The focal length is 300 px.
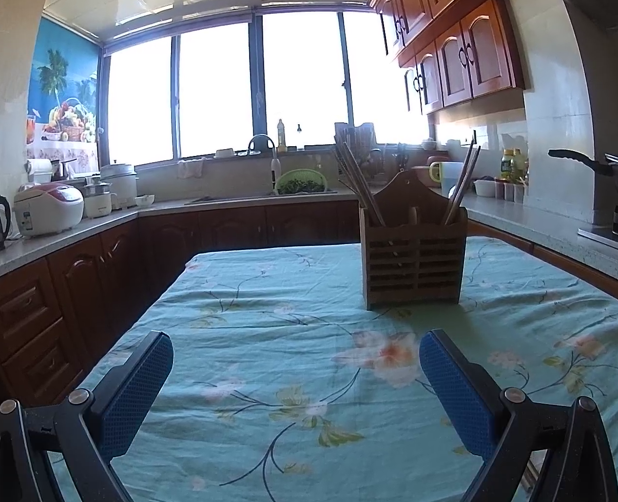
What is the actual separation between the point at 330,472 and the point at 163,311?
0.353m

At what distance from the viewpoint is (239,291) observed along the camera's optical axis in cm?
48.9

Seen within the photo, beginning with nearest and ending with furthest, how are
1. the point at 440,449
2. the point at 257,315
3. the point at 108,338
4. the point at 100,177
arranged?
1. the point at 440,449
2. the point at 257,315
3. the point at 108,338
4. the point at 100,177

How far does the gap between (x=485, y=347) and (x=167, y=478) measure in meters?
0.339

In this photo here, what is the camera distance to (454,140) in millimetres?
1841

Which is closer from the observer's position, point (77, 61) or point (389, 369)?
point (389, 369)

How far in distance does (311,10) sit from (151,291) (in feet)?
7.380

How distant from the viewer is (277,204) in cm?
146.3

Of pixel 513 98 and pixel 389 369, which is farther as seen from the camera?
pixel 513 98

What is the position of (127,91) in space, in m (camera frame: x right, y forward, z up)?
(-1.462, 1.884, 1.302)

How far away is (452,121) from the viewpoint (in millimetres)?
1803

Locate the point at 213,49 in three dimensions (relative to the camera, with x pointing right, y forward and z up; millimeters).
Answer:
(-721, 1877, 1566)

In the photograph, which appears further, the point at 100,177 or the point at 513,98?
the point at 100,177

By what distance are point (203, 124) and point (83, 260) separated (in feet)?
4.890

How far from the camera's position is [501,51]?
0.829 meters

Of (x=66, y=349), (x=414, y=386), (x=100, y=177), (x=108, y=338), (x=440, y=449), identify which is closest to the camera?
(x=440, y=449)

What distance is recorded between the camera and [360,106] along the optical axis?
6.656ft

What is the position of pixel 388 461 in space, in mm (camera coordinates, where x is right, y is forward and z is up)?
(59, 173, -151)

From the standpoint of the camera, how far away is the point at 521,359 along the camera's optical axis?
25.8 cm

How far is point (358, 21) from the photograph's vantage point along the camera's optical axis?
1.816 meters

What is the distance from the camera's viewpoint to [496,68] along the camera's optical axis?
0.900 metres

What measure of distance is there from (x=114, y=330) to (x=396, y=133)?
2.216 m

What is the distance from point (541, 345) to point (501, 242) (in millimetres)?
477
